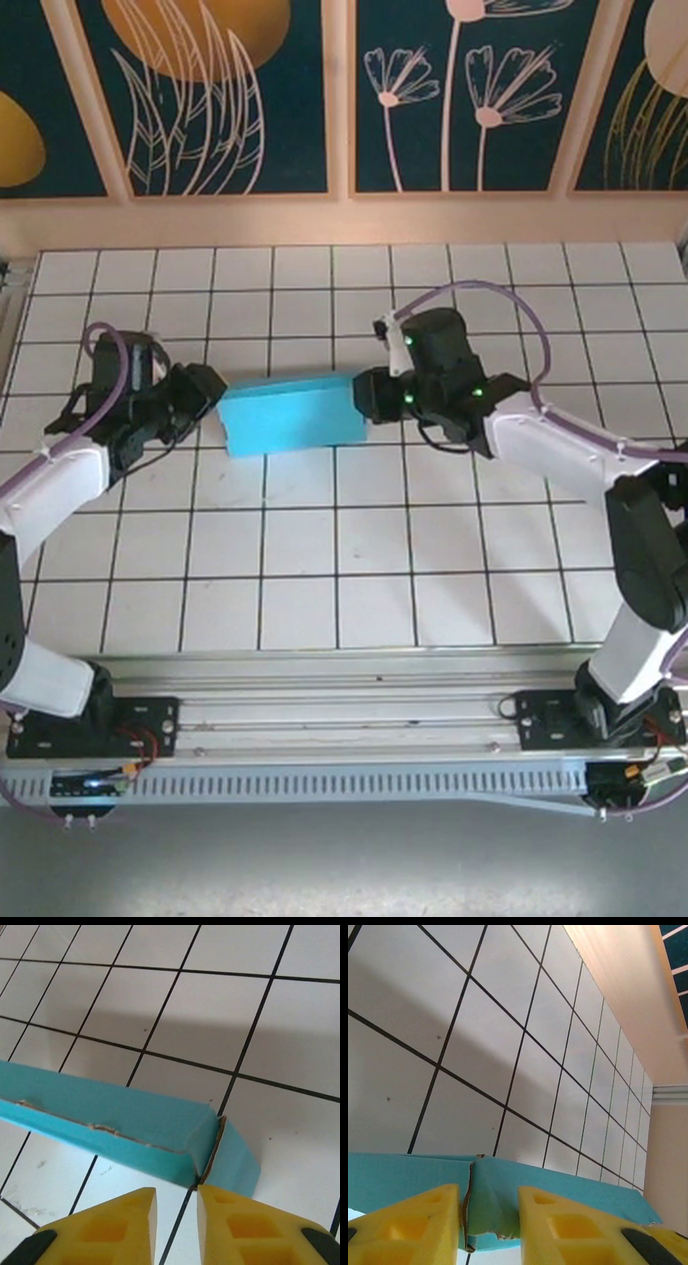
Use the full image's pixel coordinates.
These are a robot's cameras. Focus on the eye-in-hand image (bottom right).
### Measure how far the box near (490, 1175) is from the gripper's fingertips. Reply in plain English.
From the fingertips, the distance to the box near (490, 1175) comes to 0.3 inches.

